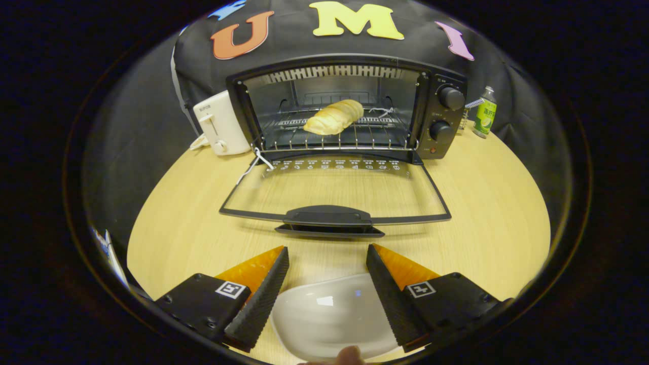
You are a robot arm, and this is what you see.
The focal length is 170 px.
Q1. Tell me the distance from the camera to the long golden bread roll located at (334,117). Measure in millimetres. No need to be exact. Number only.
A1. 195

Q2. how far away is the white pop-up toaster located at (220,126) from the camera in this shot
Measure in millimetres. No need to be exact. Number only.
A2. 248

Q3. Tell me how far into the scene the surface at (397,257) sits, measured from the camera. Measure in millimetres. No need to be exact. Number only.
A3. 114

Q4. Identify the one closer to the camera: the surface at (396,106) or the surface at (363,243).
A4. surface at (363,243)

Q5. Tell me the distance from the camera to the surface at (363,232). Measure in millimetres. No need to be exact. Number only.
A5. 150

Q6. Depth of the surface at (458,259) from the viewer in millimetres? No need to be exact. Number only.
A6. 138

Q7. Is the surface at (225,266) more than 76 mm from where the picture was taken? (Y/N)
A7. Y.

